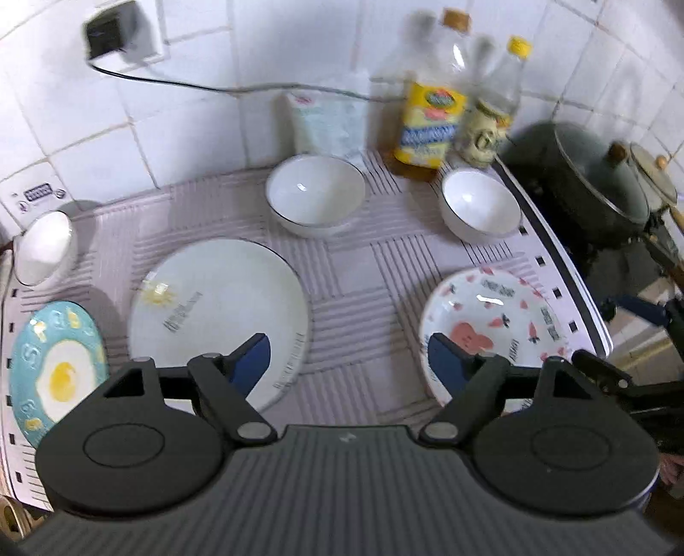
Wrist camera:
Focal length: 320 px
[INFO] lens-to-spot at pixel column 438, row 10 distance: 30.3cm
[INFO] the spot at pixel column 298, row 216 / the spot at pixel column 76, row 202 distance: 38.3cm
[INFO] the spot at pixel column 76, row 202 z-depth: 37.9cm
